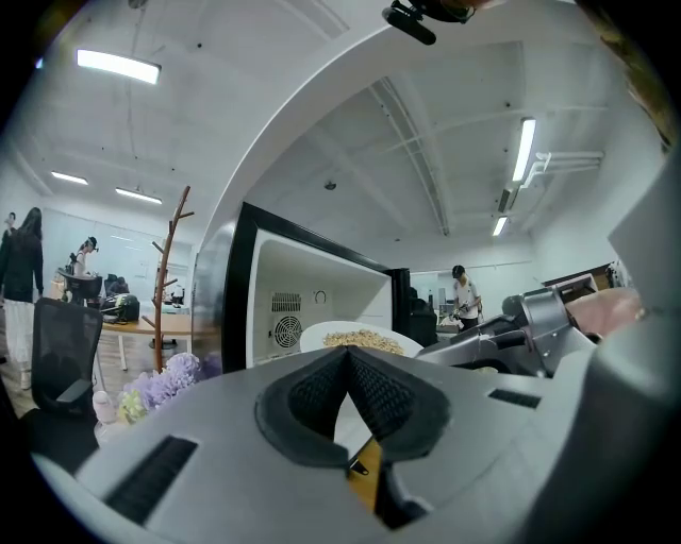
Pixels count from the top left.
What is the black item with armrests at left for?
Sitting on
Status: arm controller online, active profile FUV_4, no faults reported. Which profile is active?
FUV_4
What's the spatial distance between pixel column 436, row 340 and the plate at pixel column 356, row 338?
~1.64m
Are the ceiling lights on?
Yes, they're lit
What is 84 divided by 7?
84 divided by 7 is 12.
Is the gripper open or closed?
Closed, or nearly so
